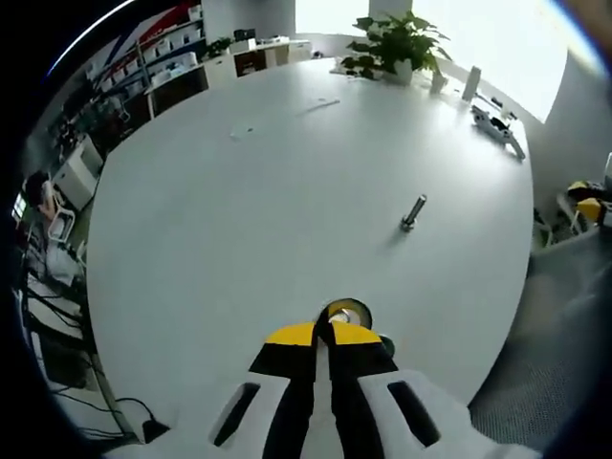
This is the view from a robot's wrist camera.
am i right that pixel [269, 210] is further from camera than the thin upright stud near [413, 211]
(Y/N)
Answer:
Y
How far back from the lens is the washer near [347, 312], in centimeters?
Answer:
12.2 centimeters
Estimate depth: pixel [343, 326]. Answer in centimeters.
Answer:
10.0 centimeters
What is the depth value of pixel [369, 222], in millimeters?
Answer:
252 millimeters
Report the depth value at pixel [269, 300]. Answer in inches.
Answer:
7.9 inches
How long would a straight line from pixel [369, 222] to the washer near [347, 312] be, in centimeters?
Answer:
15.2 centimeters
